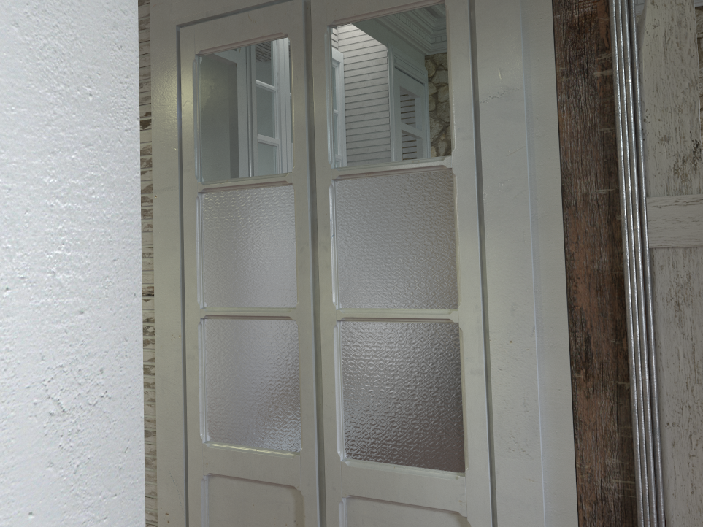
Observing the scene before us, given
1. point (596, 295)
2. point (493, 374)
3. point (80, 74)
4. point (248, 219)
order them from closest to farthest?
point (80, 74), point (596, 295), point (493, 374), point (248, 219)

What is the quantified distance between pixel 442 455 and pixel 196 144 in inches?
48.7

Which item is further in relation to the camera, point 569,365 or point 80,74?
point 569,365

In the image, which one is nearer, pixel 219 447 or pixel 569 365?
pixel 569 365

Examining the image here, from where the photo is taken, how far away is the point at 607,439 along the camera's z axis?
5.15ft

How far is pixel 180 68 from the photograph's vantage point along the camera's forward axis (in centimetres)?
218

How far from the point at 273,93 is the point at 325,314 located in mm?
706

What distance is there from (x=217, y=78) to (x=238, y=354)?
0.90 meters

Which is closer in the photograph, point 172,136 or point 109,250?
point 109,250

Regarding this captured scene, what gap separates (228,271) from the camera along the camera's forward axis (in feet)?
6.84

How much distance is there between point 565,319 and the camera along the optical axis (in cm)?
160

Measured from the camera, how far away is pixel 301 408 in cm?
195

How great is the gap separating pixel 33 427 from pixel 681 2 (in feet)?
5.34

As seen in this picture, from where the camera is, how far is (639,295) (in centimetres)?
151

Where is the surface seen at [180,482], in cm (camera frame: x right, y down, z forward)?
(-56, 72, 218)

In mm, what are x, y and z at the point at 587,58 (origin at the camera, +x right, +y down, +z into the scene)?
(582, -505, 1559)

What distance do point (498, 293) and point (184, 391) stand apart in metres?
1.12

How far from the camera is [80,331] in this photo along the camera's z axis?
0.33 m

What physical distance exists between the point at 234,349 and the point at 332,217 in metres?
0.55

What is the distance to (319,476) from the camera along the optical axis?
6.40 ft

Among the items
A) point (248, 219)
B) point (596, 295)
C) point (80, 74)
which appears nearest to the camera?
point (80, 74)

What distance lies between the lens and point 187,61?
213 centimetres

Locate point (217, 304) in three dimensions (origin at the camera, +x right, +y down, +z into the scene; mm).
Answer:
(-432, 130, 2108)
